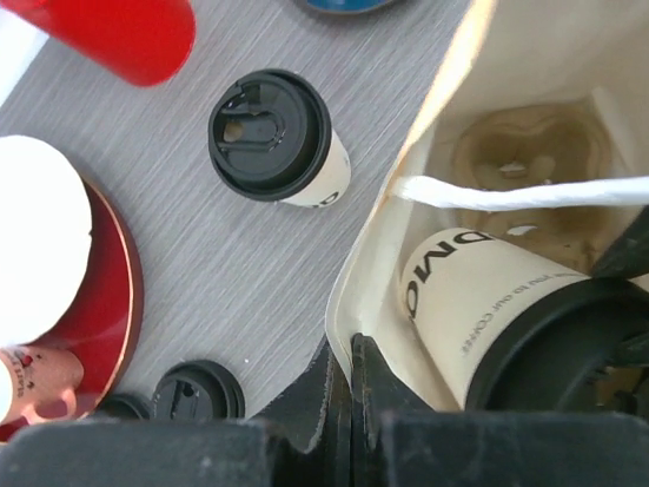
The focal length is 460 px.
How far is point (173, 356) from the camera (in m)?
0.454
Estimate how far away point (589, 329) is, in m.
0.156
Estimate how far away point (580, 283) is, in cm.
16.3
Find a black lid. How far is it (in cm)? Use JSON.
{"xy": [269, 140], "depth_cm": 30.3}
